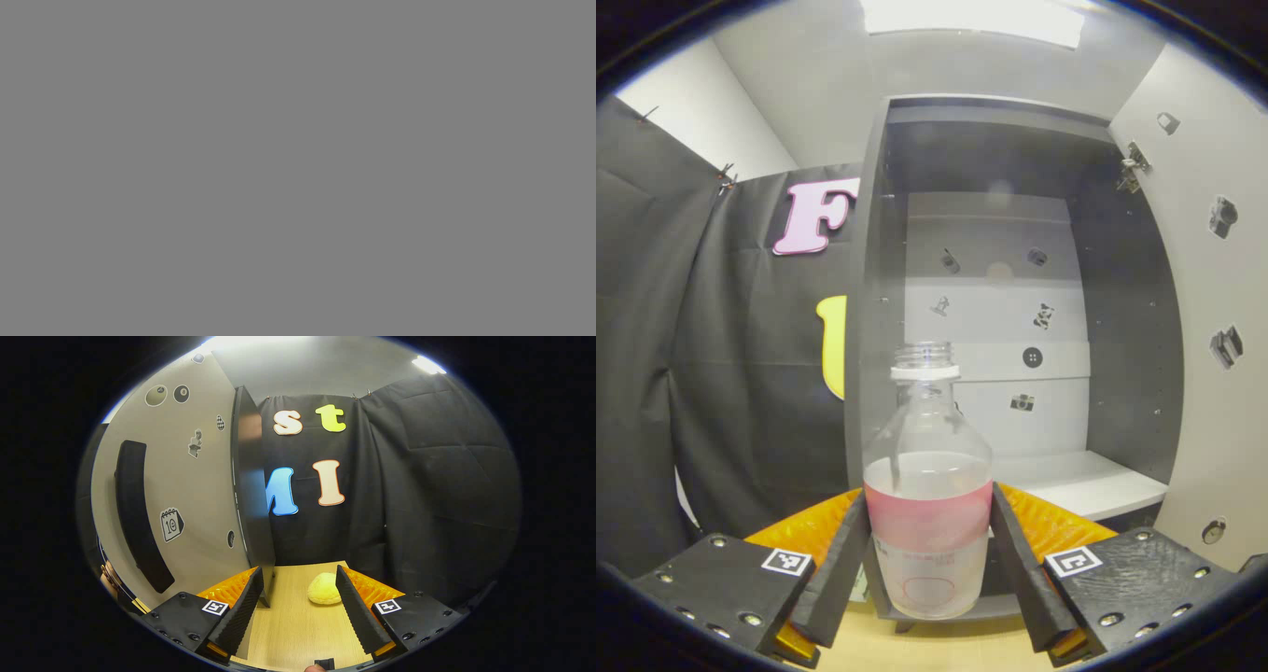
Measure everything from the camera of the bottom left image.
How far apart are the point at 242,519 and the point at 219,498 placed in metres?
0.115

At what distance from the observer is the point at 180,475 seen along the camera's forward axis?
15.3 cm

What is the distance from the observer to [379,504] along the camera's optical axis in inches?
32.39

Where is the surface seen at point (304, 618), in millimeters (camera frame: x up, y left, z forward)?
(-450, -23, 397)

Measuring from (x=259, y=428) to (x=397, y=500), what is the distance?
869 mm

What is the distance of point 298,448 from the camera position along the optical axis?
85.0 cm

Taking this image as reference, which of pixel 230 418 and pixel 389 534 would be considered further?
pixel 389 534

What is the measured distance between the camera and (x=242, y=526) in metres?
0.374

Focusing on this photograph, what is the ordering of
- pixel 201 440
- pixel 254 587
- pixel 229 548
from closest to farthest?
pixel 254 587 → pixel 201 440 → pixel 229 548

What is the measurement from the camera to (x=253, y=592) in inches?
4.38

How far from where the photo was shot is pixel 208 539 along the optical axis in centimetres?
21.6

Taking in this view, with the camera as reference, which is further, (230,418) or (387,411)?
(387,411)

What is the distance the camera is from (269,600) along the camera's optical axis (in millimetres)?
504

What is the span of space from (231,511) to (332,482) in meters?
0.677

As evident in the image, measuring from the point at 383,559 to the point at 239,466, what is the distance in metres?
0.998

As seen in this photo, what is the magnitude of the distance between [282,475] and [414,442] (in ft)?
2.674

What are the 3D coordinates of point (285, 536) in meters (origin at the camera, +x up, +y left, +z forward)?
(-0.194, 0.085, 0.871)

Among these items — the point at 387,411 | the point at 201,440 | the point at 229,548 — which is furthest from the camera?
the point at 387,411

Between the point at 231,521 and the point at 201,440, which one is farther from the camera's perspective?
the point at 231,521

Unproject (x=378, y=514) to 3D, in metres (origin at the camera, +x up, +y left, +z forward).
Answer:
(-0.051, -0.492, 0.831)

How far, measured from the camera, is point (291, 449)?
846 millimetres

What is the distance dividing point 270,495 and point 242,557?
52.0 cm

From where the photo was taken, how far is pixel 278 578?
0.684m
